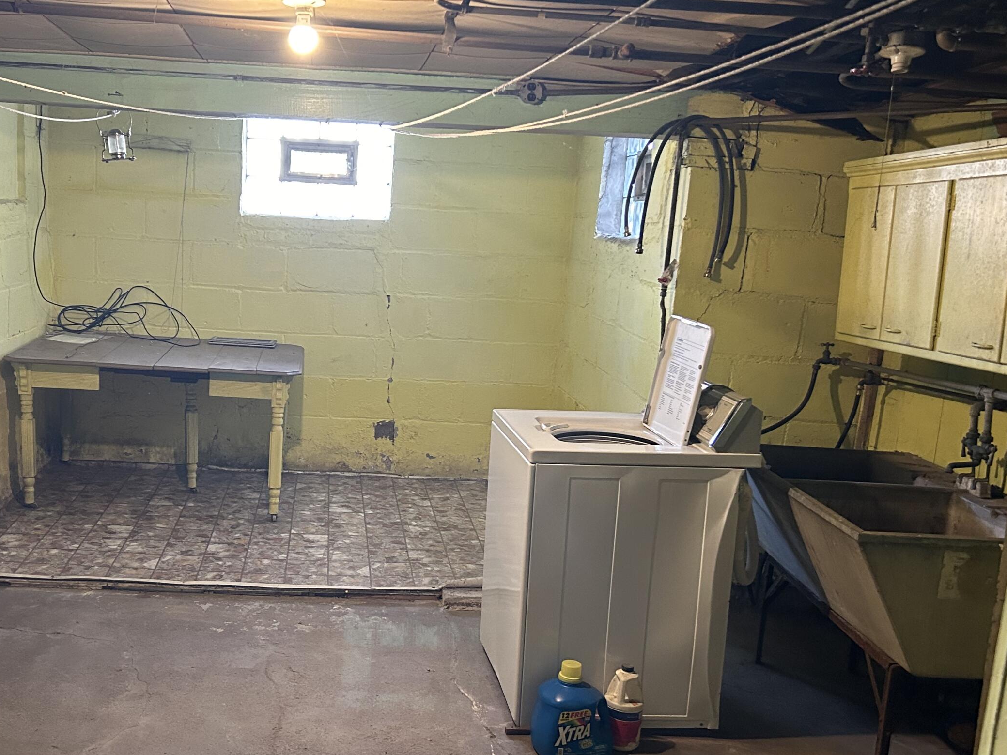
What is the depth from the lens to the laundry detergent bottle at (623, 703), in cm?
338.1
